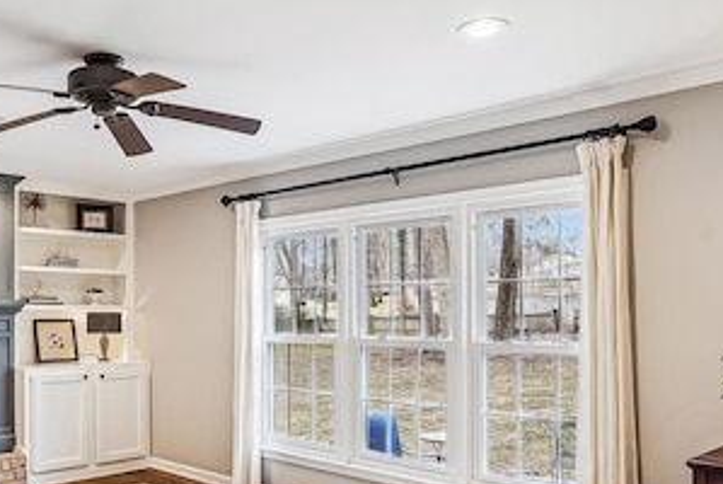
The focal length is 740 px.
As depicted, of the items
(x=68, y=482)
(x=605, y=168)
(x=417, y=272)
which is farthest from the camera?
(x=68, y=482)

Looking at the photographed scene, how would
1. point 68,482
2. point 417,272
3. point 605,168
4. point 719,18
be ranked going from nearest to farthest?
point 719,18 → point 605,168 → point 417,272 → point 68,482

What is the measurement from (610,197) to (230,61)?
1.85 m

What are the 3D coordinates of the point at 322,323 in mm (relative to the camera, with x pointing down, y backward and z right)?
(564, -5036, -277)

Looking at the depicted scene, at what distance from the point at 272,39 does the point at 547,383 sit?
2.27 metres

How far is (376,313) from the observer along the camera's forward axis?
15.6 ft

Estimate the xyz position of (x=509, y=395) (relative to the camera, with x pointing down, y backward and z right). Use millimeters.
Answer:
(860, -4136, 799)

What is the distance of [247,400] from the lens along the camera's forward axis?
514cm

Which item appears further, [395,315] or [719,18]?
[395,315]

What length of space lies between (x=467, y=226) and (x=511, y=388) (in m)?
0.93

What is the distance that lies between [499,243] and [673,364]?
3.69ft

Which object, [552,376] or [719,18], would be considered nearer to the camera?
[719,18]

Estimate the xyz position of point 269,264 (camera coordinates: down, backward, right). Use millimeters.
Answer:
(179, -5363, -681)

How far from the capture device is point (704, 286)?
3464mm

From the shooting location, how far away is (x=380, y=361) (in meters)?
4.71

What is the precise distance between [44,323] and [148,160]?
1.84 metres

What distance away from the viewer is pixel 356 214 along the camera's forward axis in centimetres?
478

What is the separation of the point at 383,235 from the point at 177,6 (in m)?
2.38

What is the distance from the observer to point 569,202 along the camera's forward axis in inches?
156

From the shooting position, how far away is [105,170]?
5465 millimetres

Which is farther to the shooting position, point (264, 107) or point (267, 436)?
point (267, 436)

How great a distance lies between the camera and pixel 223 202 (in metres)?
5.57

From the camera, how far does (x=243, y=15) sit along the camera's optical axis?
2.77 m
